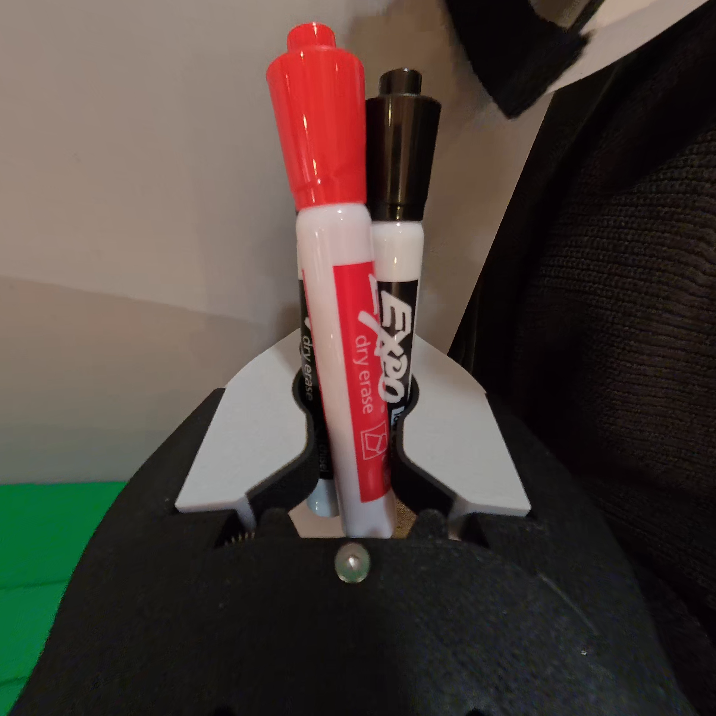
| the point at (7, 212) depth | 0.10 m |
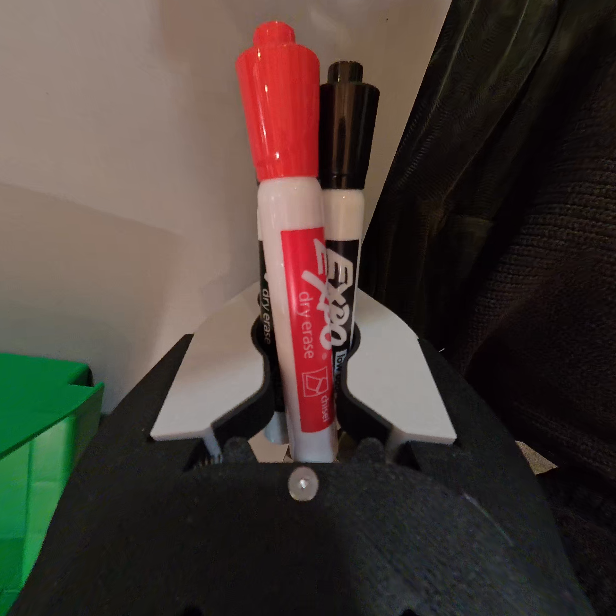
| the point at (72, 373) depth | 0.14 m |
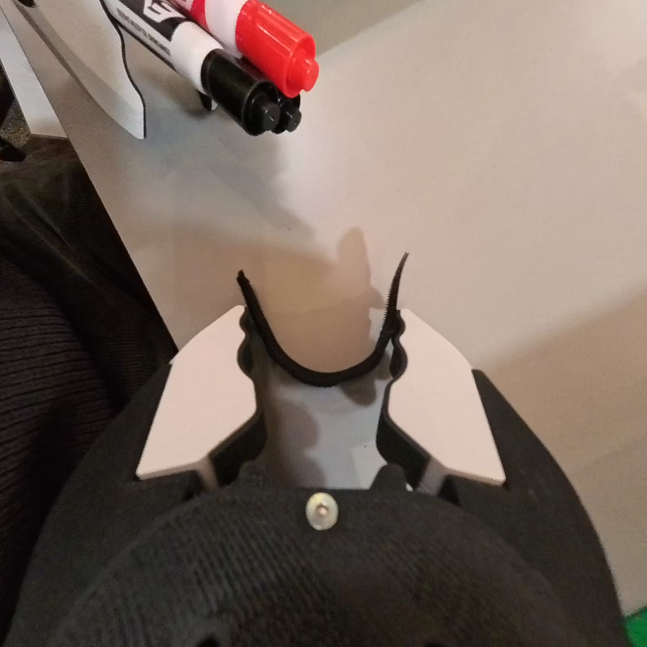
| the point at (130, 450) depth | 0.06 m |
